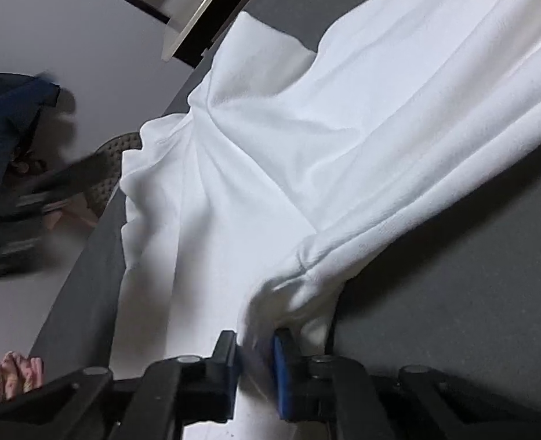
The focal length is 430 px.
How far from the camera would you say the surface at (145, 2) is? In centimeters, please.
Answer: 121.1 cm
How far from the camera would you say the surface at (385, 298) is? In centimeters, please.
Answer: 13.7 cm
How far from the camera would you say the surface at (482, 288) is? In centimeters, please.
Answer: 11.1 cm
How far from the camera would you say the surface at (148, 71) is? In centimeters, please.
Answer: 144.6 cm
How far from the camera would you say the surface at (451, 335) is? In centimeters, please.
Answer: 11.4 cm
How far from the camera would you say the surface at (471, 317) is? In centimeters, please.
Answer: 11.0 cm
